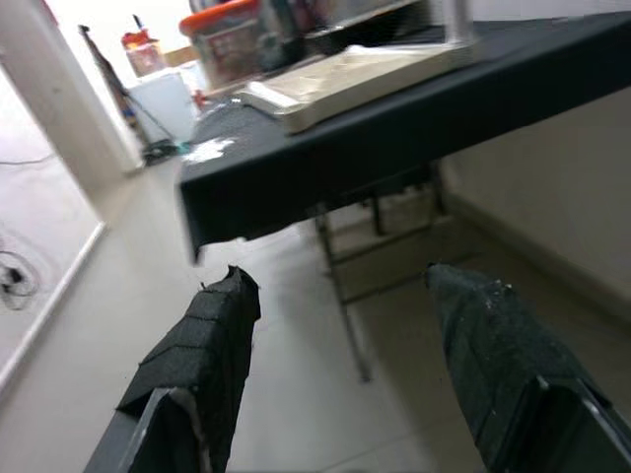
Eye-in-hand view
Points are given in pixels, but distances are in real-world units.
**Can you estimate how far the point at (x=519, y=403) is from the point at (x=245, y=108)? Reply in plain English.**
In the real scene, the point at (x=245, y=108) and the point at (x=519, y=403) are separated by 104.2 cm, point to point.

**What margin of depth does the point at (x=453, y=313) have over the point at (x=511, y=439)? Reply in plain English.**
The range offset of the point at (x=453, y=313) beyond the point at (x=511, y=439) is 2.1 cm.

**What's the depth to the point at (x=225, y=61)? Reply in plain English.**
The camera sees the point at (x=225, y=61) at a depth of 162.9 cm.

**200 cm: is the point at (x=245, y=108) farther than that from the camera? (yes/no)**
No

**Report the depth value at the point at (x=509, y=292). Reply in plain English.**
In camera coordinates, the point at (x=509, y=292) has a depth of 8.1 cm.

